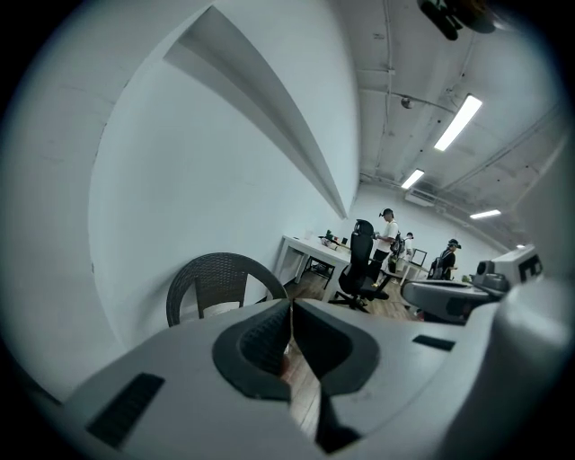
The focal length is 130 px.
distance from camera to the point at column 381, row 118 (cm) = 177.7
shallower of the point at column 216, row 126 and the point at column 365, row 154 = point at column 216, row 126
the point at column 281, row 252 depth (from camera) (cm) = 125.1
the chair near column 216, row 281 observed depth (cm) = 60.7
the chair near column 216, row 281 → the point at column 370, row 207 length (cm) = 526.5
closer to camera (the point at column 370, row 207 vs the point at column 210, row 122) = point at column 210, row 122
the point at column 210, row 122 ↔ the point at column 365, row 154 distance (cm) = 395.6
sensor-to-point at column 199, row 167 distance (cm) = 44.1
